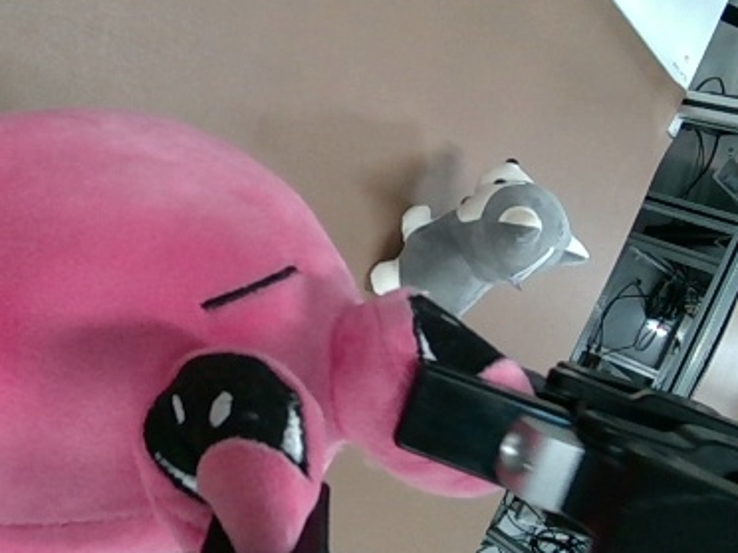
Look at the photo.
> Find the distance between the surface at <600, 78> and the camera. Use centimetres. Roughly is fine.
Roughly 102 centimetres.
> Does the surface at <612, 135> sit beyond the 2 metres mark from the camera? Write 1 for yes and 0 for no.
0
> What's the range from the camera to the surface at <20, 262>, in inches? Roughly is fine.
It's roughly 7 inches from the lens.
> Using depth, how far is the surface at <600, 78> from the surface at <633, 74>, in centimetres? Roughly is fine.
Looks like 8 centimetres.
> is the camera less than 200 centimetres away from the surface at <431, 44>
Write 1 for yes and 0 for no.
1
